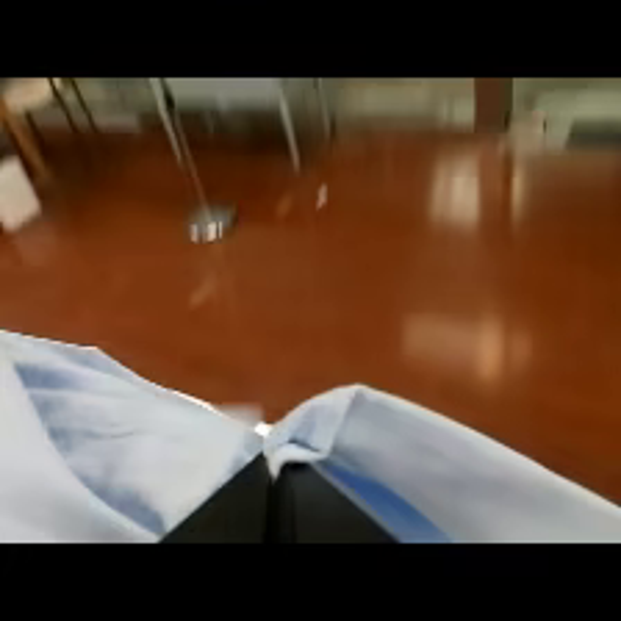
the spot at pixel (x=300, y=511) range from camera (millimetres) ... 154
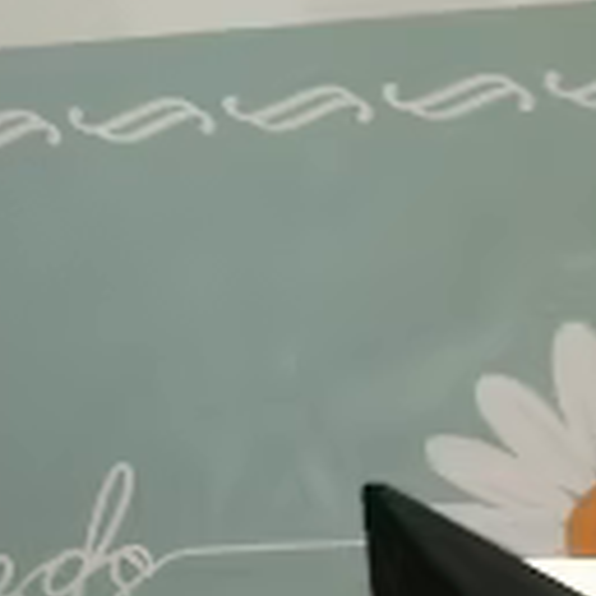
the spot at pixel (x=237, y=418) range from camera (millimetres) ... 282
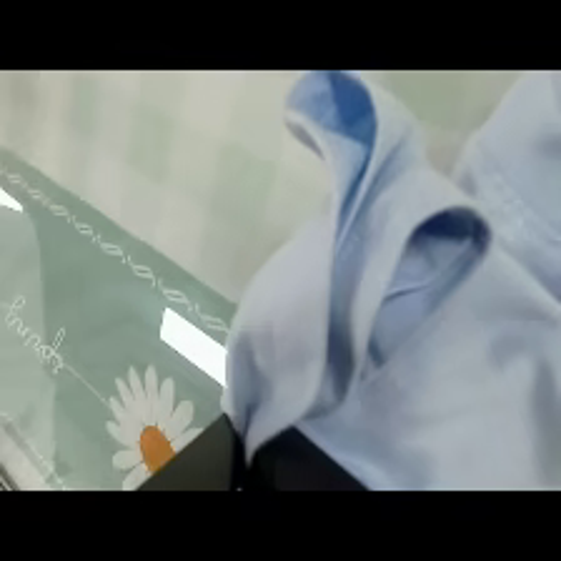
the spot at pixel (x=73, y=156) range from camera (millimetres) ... 388
